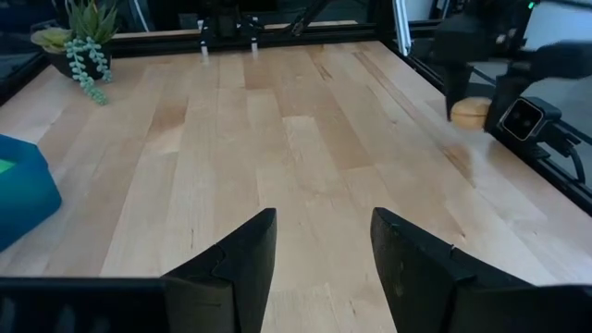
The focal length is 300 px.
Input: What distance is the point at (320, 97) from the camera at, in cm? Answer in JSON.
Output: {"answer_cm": 48.5}
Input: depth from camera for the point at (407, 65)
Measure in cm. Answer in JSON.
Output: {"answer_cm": 59.0}
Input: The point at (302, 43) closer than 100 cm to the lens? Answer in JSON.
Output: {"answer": true}
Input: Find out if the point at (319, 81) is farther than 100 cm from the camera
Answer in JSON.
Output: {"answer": false}
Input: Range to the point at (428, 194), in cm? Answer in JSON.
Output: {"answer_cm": 31.9}
